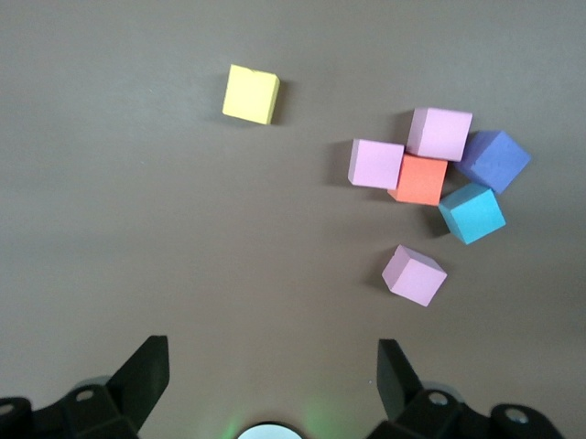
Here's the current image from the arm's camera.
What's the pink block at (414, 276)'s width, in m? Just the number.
0.083
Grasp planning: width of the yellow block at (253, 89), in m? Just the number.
0.065
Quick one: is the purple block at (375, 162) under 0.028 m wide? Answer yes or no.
No
